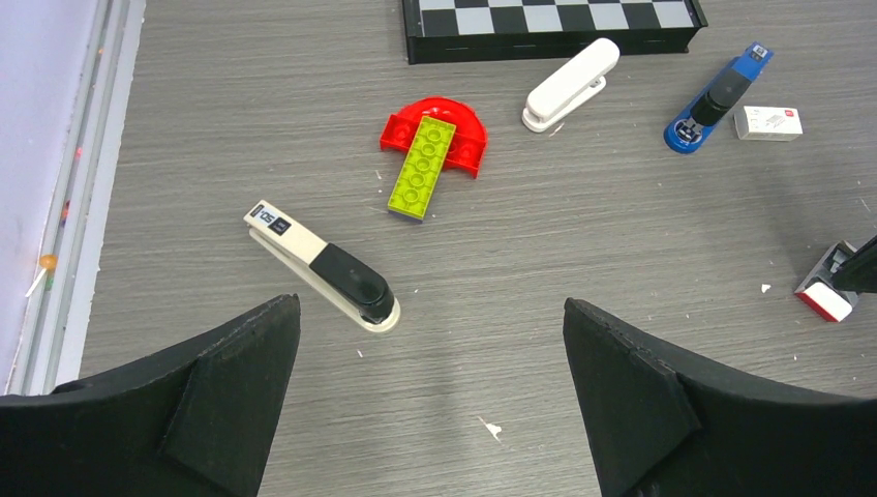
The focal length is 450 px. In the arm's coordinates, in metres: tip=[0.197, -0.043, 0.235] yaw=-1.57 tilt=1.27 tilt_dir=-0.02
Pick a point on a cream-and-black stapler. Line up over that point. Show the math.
Cream-and-black stapler: at (322, 267)
Where the gripper would land: (419, 382)
Error right in the picture ≈ -0.074 m
Error up in the picture ≈ 0.075 m
Picture right, in the arm's axes = (cos(yaw), sin(yaw)) = (cos(-1.57), sin(-1.57)) = (0.001, -1.000)
Picture up, in the arm's axes = (-sin(yaw), cos(yaw)) = (1.000, 0.001)
Move = error right × picture right + error up × picture up = -0.074 × (0.001, -1.000) + 0.075 × (1.000, 0.001) = (0.075, 0.074) m
Target = tip + move = (0.197, -0.043) + (0.075, 0.074) = (0.272, 0.031) m
Distance to move = √(0.075² + 0.074²) = 0.105 m
Lined up already (within 0.02 m)? 0.105 ≥ 0.02, so no
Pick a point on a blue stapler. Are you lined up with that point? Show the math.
Blue stapler: at (718, 97)
Where the gripper would land: (419, 382)
Error right in the picture ≈ 0.262 m
Error up in the picture ≈ 0.237 m
Picture right, in the arm's axes = (cos(yaw), sin(yaw)) = (cos(-1.57), sin(-1.57)) = (0.001, -1.000)
Picture up, in the arm's axes = (-sin(yaw), cos(yaw)) = (1.000, 0.001)
Move = error right × picture right + error up × picture up = 0.262 × (0.001, -1.000) + 0.237 × (1.000, 0.001) = (0.237, -0.262) m
Target = tip + move = (0.197, -0.043) + (0.237, -0.262) = (0.434, -0.305) m
Distance to move = √(0.237² + (-0.262)²) = 0.353 m
Lined up (within 0.02 m)? 0.353 ≥ 0.02, so no
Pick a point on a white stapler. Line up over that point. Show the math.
White stapler: at (572, 84)
Where the gripper would land: (419, 382)
Error right in the picture ≈ 0.137 m
Error up in the picture ≈ 0.261 m
Picture right, in the arm's axes = (cos(yaw), sin(yaw)) = (cos(-1.57), sin(-1.57)) = (0.001, -1.000)
Picture up, in the arm's axes = (-sin(yaw), cos(yaw)) = (1.000, 0.001)
Move = error right × picture right + error up × picture up = 0.137 × (0.001, -1.000) + 0.261 × (1.000, 0.001) = (0.261, -0.137) m
Target = tip + move = (0.197, -0.043) + (0.261, -0.137) = (0.458, -0.180) m
Distance to move = √(0.261² + (-0.137)²) = 0.295 m
Lined up already (within 0.02 m)? 0.295 ≥ 0.02, so no
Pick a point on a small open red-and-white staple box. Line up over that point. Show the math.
Small open red-and-white staple box: at (827, 295)
Where the gripper would land: (419, 382)
Error right in the picture ≈ 0.349 m
Error up in the picture ≈ 0.069 m
Picture right, in the arm's axes = (cos(yaw), sin(yaw)) = (cos(-1.57), sin(-1.57)) = (0.001, -1.000)
Picture up, in the arm's axes = (-sin(yaw), cos(yaw)) = (1.000, 0.001)
Move = error right × picture right + error up × picture up = 0.349 × (0.001, -1.000) + 0.069 × (1.000, 0.001) = (0.069, -0.349) m
Target = tip + move = (0.197, -0.043) + (0.069, -0.349) = (0.266, -0.392) m
Distance to move = √(0.069² + (-0.349)²) = 0.356 m
Lined up already (within 0.02 m)? 0.356 ≥ 0.02, so no
